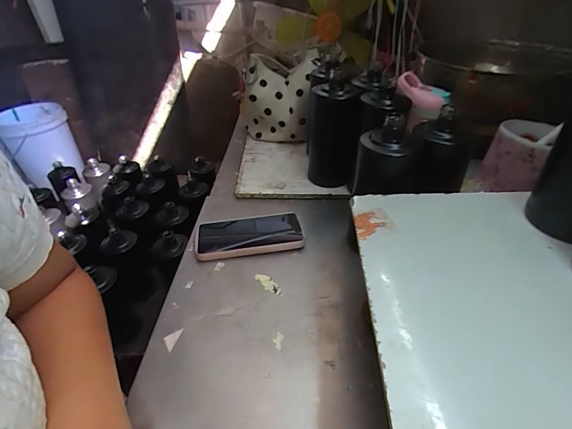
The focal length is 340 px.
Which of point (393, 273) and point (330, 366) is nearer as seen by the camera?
point (393, 273)

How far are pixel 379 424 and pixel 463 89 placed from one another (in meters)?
0.544

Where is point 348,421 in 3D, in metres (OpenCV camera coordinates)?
(0.059, 0.196, 0.322)

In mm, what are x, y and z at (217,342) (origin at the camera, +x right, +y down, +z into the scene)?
(-79, 148, 394)

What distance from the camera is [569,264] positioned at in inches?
12.07

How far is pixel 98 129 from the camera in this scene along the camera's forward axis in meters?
1.732

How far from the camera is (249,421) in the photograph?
0.327 meters

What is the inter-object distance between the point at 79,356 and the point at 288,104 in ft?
1.854

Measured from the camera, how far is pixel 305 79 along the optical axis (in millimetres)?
691

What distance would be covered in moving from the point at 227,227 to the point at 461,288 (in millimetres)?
346

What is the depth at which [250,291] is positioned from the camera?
452 mm

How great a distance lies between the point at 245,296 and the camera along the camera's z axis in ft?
1.458

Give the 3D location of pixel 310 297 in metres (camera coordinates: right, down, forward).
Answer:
(0.032, 0.108, 0.441)

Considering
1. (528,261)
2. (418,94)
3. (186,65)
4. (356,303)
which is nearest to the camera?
(528,261)

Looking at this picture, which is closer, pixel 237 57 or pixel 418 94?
pixel 418 94

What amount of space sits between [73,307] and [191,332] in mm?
131

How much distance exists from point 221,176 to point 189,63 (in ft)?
4.075

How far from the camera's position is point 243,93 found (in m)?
0.710

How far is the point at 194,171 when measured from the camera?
0.996 meters

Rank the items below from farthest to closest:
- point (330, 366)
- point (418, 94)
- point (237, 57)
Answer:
point (237, 57) > point (418, 94) > point (330, 366)

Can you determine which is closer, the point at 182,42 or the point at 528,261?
the point at 528,261

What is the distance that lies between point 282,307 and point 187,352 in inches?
4.84

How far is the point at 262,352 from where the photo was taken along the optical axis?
38.3cm
